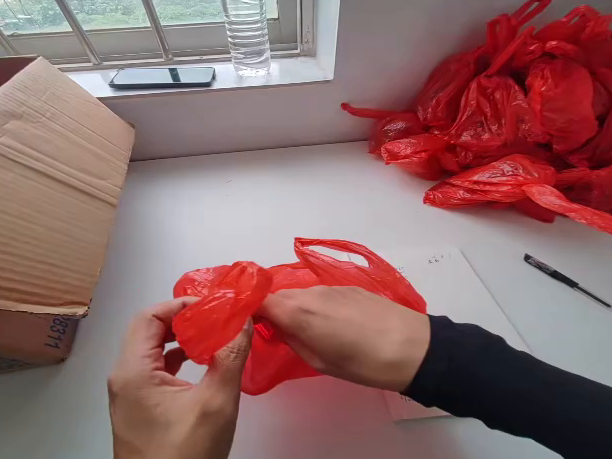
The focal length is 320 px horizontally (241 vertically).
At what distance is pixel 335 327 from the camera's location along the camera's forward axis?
203 mm

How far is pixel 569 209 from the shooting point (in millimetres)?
330

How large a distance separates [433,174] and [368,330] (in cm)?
42.4

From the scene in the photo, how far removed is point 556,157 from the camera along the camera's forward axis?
1.514ft

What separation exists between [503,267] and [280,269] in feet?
0.974

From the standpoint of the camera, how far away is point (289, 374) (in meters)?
0.239

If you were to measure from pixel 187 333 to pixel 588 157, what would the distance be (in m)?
0.553

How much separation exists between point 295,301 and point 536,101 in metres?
0.449

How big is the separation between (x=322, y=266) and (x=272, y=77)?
44.0 centimetres

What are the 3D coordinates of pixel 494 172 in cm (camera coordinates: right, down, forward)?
(24.2, -9.9, 41.3)

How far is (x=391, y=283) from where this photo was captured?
0.269m

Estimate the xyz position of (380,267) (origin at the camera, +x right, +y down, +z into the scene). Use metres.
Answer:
(0.062, 0.042, 0.280)

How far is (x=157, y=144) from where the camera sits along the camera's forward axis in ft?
2.004

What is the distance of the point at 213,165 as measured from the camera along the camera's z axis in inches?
25.02

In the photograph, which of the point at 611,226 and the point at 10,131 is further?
the point at 611,226

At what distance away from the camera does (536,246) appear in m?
0.450

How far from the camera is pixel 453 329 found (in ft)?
0.676

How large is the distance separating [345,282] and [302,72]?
47.0 centimetres

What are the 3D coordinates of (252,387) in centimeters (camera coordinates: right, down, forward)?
(-3.5, 13.1, 21.6)
